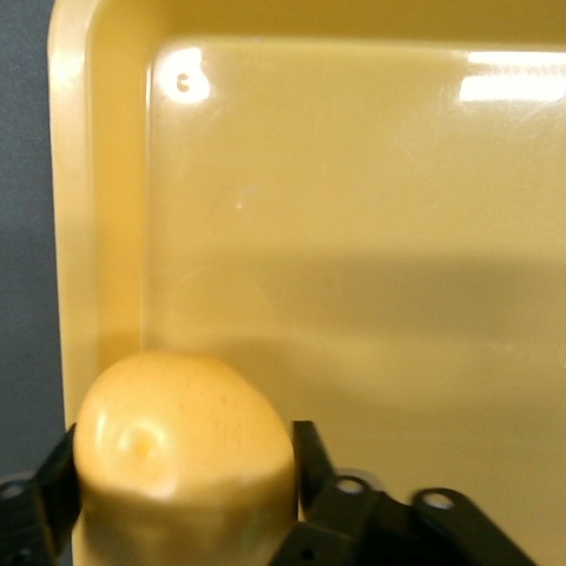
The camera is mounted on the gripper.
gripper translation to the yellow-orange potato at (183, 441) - Left 0.0 inches, up 1.0 inches, back 1.7 inches
